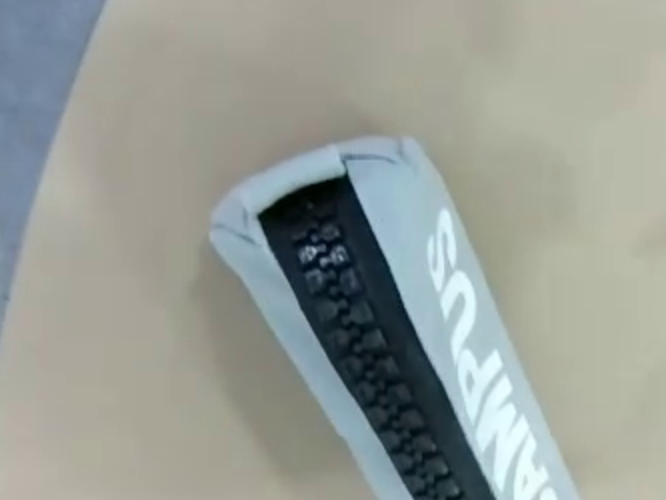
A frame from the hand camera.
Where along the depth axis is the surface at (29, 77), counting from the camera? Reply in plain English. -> The surface at (29, 77) is at a depth of 1.118 meters.
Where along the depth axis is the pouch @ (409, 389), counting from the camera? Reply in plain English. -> The pouch @ (409, 389) is at a depth of 0.189 meters.
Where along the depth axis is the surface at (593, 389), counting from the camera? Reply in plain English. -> The surface at (593, 389) is at a depth of 0.291 meters.
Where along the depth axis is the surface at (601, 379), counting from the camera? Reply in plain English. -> The surface at (601, 379) is at a depth of 0.290 meters.
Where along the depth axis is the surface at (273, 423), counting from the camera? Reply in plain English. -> The surface at (273, 423) is at a depth of 0.293 meters.
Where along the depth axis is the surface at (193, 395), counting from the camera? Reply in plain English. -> The surface at (193, 395) is at a depth of 0.289 meters.
